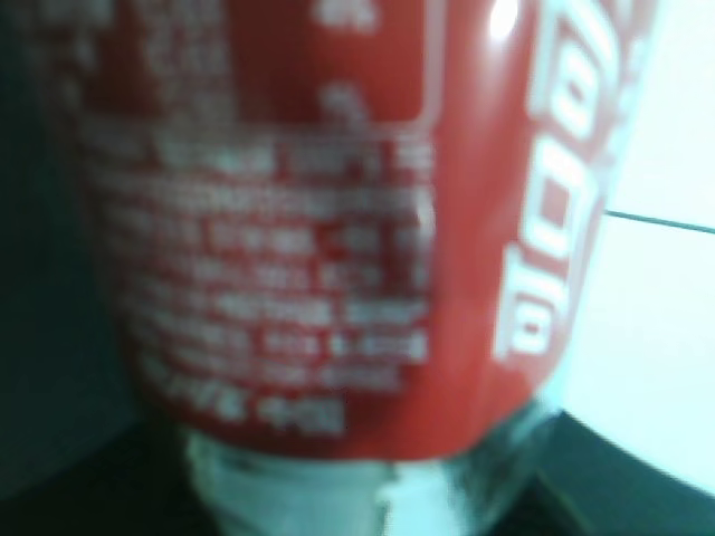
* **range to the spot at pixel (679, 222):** 16 inches
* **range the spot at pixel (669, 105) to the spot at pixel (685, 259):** 4 inches
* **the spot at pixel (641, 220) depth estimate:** 16 inches
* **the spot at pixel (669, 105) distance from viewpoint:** 15 inches
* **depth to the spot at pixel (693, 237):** 16 inches
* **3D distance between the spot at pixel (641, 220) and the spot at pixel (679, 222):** 1 inch
